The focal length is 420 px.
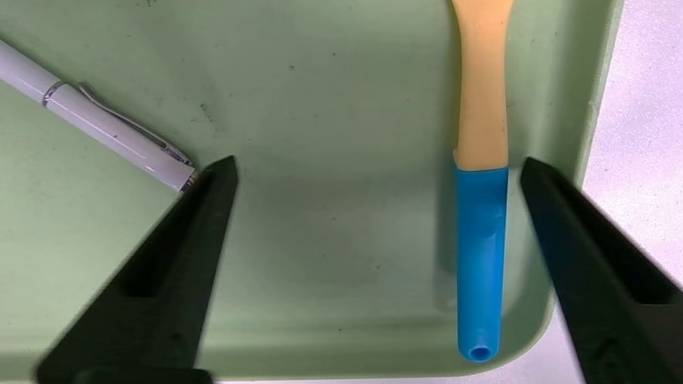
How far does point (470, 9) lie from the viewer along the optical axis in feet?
0.333

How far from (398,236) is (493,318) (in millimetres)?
42

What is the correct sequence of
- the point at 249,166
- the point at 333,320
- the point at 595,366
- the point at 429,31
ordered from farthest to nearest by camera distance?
the point at 333,320 > the point at 249,166 > the point at 429,31 > the point at 595,366

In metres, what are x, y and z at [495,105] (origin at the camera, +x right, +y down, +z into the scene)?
(0.041, -0.023, 0.111)

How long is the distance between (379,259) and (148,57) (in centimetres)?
10.0

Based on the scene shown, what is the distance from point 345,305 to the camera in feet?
0.545

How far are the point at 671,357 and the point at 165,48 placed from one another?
13.5cm

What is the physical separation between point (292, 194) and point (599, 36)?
0.099m

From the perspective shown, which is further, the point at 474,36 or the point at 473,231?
the point at 473,231

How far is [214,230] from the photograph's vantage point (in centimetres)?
10.8

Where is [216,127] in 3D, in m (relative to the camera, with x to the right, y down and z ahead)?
(-0.039, -0.020, 0.129)

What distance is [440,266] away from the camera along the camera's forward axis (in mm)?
153

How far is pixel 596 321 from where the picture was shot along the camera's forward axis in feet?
0.288

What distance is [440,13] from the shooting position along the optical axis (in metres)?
0.110

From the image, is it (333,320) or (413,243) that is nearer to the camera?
(413,243)

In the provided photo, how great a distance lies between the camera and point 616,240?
9.4 cm

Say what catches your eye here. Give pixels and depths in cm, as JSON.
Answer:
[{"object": "blue handle", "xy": [480, 169], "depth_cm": 11.7}]

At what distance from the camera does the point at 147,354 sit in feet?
0.229
